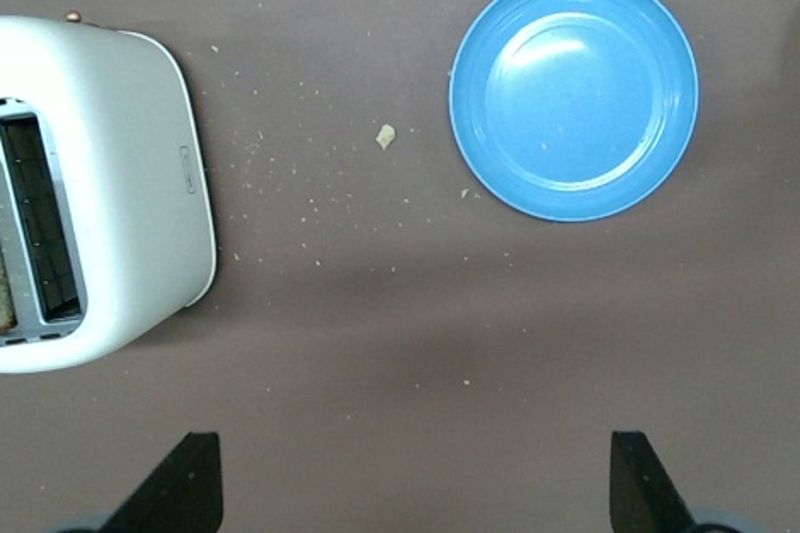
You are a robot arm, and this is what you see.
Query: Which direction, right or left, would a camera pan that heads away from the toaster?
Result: right
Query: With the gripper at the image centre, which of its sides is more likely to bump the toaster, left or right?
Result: left
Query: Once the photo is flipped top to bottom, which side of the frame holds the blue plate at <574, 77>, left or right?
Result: right
